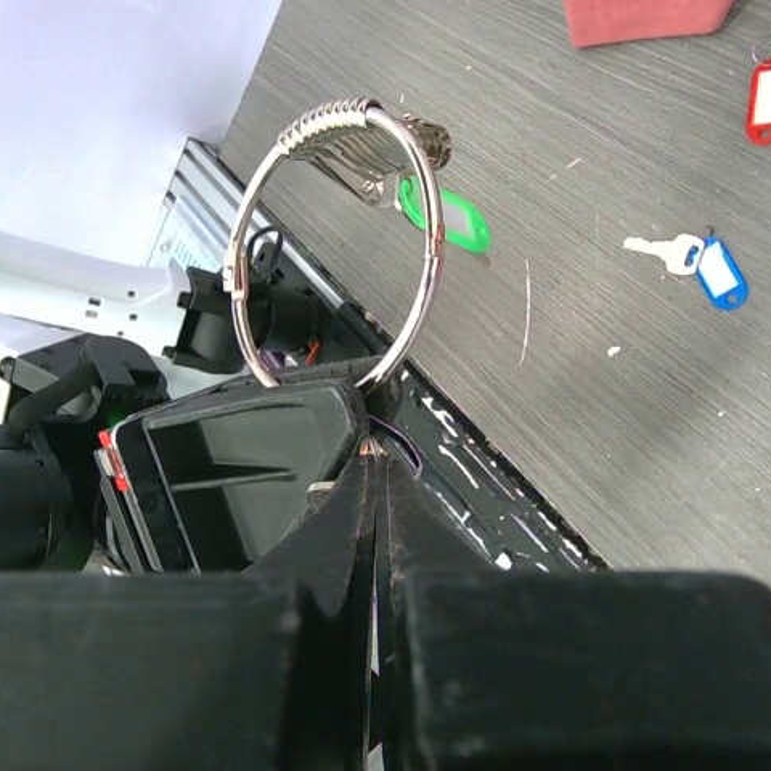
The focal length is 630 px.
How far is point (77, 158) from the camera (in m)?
0.703
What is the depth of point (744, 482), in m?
0.381
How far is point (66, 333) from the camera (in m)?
0.339
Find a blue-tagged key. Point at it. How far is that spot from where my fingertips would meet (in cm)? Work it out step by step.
Where the fingertips would meet: at (377, 468), depth ≈ 14.9 cm
Blue-tagged key: at (722, 280), depth ≈ 38.4 cm
Ahead = object depth - fingertip depth = 38.4 - 14.9 = 23.5 cm
Right of the fingertips ≈ 20.8 cm
Down from the fingertips ≈ -8.7 cm
Total distance = √(ahead² + right² + down²) = √(23.5² + 20.8² + (-8.7)²) = 32.6 cm
